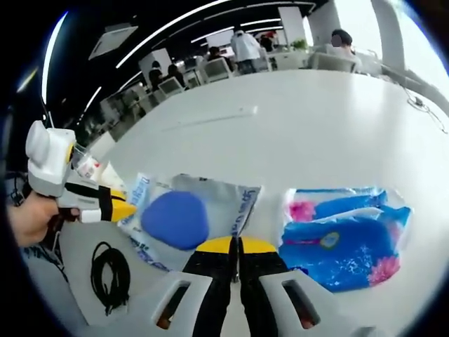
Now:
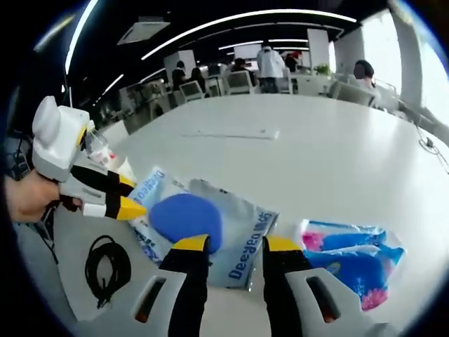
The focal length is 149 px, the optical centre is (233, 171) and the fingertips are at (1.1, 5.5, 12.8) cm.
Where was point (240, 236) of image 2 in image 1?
[225, 221]
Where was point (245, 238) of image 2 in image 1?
[230, 223]
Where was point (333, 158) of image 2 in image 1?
[317, 124]
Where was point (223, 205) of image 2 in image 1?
[205, 193]
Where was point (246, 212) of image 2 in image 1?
[228, 195]
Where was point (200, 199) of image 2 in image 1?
[183, 193]
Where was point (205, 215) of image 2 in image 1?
[190, 208]
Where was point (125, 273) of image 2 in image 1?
[126, 280]
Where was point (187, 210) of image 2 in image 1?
[173, 207]
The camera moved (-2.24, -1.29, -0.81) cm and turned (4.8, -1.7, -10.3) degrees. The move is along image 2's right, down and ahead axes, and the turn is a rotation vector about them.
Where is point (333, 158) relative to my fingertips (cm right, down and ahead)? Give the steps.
Same point in image 1: (317, 124)
Lens distortion: too large to triangulate
Depth by eye ~ 25.0 cm
Right of the camera ~ 20.1 cm
Down from the camera ~ -2.6 cm
From the fingertips = (right, down, depth) - fingertips = (20.1, -2.6, 25.0) - (1.1, 5.5, 12.8) = (19.0, -8.1, 12.2) cm
Would closing now pinch that exact spot? no
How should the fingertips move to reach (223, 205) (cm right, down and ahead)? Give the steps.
Same point in image 1: (205, 193)
Lens distortion: small
Corrected for the turn = (205, 193) rotated by (-4.8, 1.7, 10.3) degrees = (205, 201)
Shift in x = 205 - 223 = -18 px
Pixels from centre = 205 - 233 = -28 px
Depth = (focal length * move right - pixels from centre * move ahead) / shift = (149 * (-2.24) - (-28) * (-0.81)) / (-18) = (-333.76 - 22.68) / (-18) = -356.44 / (-18) = 19.8 cm
Right of the camera = (x - centre x) * depth / focal length = (223 - 233) * 19.8 / 149 = -1.3 cm
Down from the camera = (y - centre y) * depth / focal length = (205 - 171) * 19.8 / 149 = 4.5 cm
From the fingertips = (right, down, depth) - fingertips = (-1.3, 4.5, 19.8) - (1.1, 5.5, 12.8) = (-2.4, -1.0, 7.0) cm
Would closing now pinch that exact spot? no
